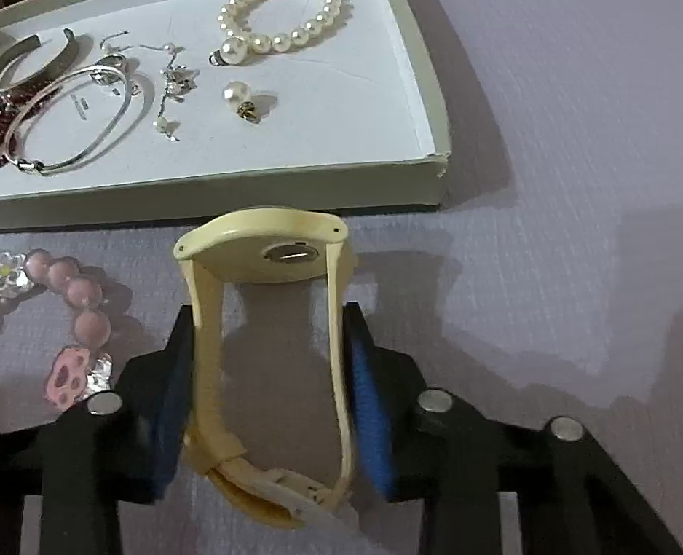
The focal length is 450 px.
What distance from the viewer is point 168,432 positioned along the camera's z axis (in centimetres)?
7.7

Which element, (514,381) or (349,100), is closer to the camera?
(514,381)

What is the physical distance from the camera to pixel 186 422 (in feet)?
0.296

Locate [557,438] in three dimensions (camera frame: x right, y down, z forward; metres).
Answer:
(0.041, 0.031, 0.074)

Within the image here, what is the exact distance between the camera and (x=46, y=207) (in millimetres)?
135

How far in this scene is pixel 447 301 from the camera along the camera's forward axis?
13.8 centimetres

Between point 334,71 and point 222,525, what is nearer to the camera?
point 222,525

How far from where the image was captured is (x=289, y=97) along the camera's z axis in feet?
0.591

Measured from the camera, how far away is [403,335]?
0.133m

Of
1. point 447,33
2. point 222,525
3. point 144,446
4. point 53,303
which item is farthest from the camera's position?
point 447,33

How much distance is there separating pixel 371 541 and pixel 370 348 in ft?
0.183

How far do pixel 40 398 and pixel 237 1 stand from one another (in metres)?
0.222

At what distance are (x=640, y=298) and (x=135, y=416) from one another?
15.6 cm

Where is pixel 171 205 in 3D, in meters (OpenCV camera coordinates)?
(-0.055, -0.023, 0.138)

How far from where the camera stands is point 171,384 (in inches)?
3.37

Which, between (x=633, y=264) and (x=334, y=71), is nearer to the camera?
(x=633, y=264)

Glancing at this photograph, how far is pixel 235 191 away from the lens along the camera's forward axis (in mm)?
134

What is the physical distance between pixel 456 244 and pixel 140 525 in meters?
0.131

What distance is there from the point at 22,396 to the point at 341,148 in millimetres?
147

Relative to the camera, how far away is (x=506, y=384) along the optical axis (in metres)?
0.125

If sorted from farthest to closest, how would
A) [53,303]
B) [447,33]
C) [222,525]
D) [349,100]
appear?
1. [447,33]
2. [349,100]
3. [53,303]
4. [222,525]

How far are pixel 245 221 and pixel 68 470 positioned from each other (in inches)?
2.73

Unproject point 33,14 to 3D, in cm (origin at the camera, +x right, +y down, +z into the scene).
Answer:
(-21.5, -18.1, 22.1)
